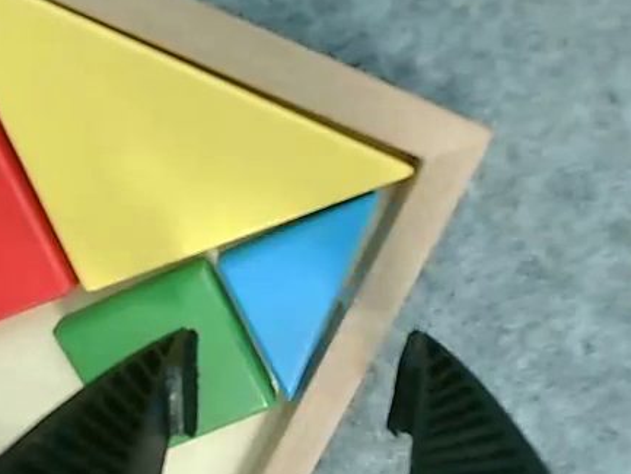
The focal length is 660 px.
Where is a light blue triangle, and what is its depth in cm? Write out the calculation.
Position in the image: (286, 276)
Endpoints: (232, 249), (337, 297)
Apparent size = √((337 − 232)² + (297 − 249)²) = 115 px
True size ≈ 2.3 cm
Distance from the camera = focal length × true size / apparent size = 660 × 2.3 / 115 = 13.2 cm
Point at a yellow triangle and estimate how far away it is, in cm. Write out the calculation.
Position in the image: (156, 161)
Endpoints: (74, 264), (168, 56)
Apparent size = √((168 − 74)² + (264 − 56)²) = 228 px
True size ≈ 4.4 cm
Distance from the camera = focal length × true size / apparent size = 660 × 4.4 / 228 = 12.7 cm
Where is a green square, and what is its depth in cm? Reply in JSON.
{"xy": [101, 334], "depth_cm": 13.3}
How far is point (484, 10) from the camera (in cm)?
12.4
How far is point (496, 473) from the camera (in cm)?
8.7
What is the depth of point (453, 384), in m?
0.10
